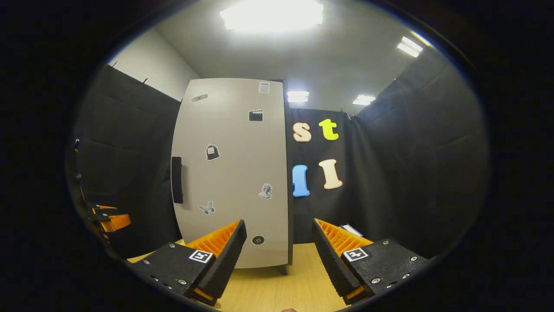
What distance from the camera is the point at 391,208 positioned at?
2.087ft

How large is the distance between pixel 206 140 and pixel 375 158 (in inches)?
43.85

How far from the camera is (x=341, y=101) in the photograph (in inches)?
113.96

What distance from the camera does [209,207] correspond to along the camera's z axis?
0.988 feet

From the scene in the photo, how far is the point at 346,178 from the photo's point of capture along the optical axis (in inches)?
43.20

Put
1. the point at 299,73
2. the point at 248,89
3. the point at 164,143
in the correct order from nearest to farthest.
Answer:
the point at 248,89, the point at 164,143, the point at 299,73

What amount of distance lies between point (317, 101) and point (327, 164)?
8.218ft

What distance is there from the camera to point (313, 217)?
992 millimetres

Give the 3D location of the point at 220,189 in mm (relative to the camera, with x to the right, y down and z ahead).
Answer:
(-141, 85, 314)

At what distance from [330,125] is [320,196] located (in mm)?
822

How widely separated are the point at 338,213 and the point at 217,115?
3.697ft

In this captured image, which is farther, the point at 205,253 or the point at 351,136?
the point at 351,136

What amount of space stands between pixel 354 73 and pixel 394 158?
220.8 centimetres

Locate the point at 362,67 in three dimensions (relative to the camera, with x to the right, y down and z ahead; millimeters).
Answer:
(1477, -1825, 1569)

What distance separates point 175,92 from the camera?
5.254ft

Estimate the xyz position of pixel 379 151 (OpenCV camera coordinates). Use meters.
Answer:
(0.777, -0.071, 0.850)

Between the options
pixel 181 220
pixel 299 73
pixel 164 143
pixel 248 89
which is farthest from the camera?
pixel 299 73

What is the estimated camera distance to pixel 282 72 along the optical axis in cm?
201.1

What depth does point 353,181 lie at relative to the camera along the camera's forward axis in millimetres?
1042

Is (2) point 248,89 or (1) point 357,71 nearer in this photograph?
(2) point 248,89

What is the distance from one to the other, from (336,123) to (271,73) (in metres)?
1.655

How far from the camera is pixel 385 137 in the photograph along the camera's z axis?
0.771m

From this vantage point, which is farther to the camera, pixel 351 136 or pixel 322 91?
pixel 322 91
